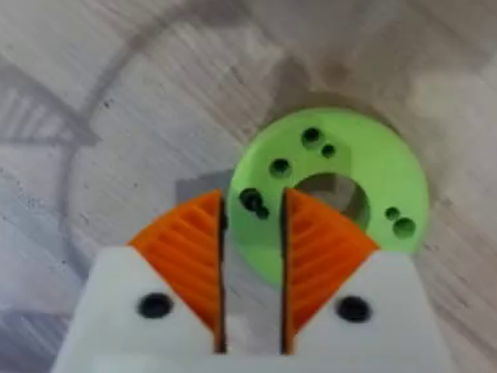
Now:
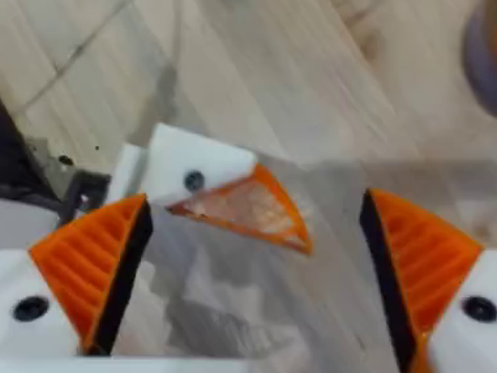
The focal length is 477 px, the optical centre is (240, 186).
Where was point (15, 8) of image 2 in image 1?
out of view
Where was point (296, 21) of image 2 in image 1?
out of view
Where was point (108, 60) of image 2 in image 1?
out of view
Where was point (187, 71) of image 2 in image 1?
out of view
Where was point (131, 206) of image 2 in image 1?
on the gripper
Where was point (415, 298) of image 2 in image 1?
on the gripper
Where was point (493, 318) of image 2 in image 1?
on the gripper
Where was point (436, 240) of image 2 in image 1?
on the gripper
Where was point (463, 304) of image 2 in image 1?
on the gripper
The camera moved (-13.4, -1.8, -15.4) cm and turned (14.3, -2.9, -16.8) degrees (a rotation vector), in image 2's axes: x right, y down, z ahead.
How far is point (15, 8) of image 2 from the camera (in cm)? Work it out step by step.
Match in image 1: out of view, so can't triangulate
Depth by eye ≈ 43.0 cm
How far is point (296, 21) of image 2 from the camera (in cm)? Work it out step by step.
Match in image 1: out of view, so can't triangulate
Depth by eye ≈ 38.8 cm
